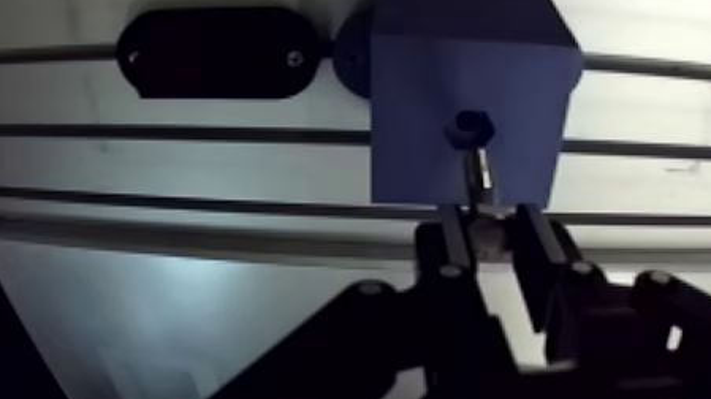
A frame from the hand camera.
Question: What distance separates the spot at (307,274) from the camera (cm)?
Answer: The depth is 36.6 centimeters.

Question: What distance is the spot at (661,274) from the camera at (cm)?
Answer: About 13.0 centimeters from the camera.

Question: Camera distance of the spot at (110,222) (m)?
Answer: Estimated at 0.373 meters.

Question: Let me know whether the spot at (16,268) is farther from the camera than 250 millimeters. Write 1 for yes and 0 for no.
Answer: 1

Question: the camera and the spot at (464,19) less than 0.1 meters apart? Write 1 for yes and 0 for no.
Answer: 0

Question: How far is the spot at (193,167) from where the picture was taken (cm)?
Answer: Somewhere near 33.8 centimeters.

